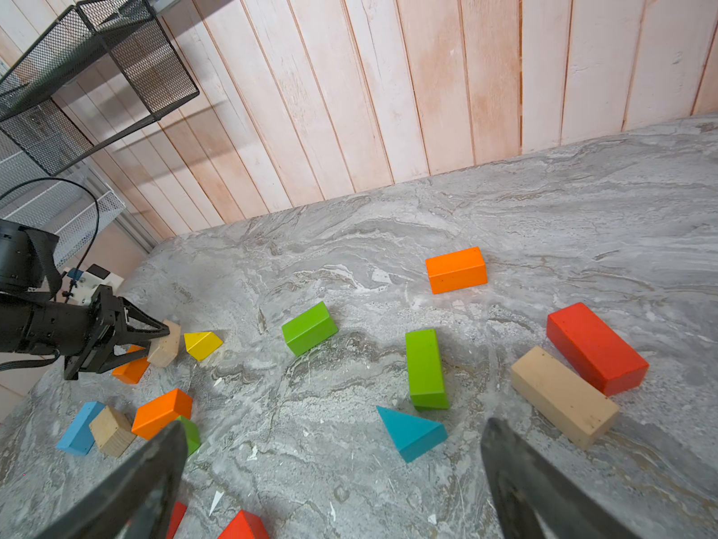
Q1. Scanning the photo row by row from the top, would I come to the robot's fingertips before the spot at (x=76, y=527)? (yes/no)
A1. Yes.

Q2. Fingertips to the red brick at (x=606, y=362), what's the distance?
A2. It's 9.1 in.

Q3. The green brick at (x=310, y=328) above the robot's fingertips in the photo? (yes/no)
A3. Yes.

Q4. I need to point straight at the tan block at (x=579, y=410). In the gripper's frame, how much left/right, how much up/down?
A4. In gripper coordinates, pointing the fingers straight at the tan block at (x=579, y=410) calls for a shift of 6.5 in right and 3.4 in down.

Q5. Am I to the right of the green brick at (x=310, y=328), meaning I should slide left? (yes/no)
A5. yes

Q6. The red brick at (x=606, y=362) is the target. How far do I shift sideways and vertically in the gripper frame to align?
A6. In the gripper frame, pointing the fingers straight at the red brick at (x=606, y=362) calls for a shift of 7.6 in right and 2.6 in down.

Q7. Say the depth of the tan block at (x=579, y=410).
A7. The tan block at (x=579, y=410) sits about 8.1 in away.

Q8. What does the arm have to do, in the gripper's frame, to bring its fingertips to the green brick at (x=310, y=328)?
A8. The hand-frame displacement from the fingertips to the green brick at (x=310, y=328) is 1.3 in left, 5.4 in down and 9.0 in forward.

